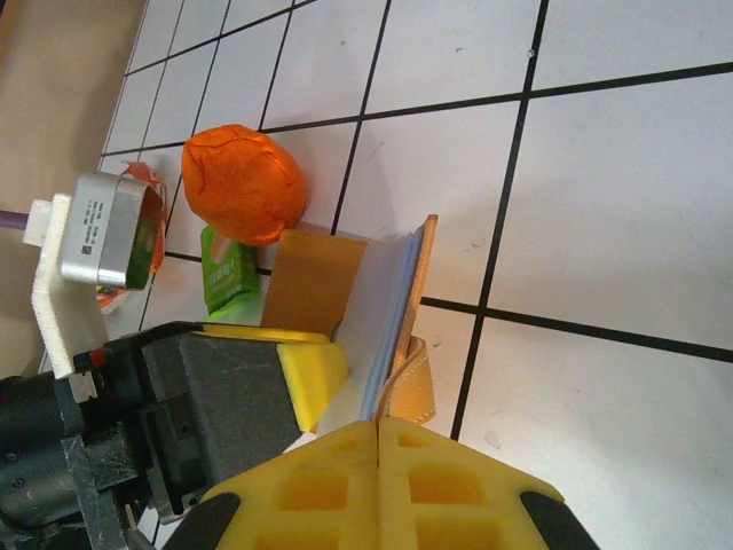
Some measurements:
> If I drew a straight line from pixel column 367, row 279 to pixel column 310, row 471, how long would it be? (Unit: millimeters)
159
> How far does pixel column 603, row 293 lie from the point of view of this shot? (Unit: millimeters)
167
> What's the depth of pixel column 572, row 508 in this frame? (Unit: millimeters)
158
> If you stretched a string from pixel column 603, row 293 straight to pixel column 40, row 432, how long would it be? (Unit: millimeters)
207
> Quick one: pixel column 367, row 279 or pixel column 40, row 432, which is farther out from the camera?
pixel column 367, row 279
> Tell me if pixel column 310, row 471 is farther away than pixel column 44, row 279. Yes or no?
no
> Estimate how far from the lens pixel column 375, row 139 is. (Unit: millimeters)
256
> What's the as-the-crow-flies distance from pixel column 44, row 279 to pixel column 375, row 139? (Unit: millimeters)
174
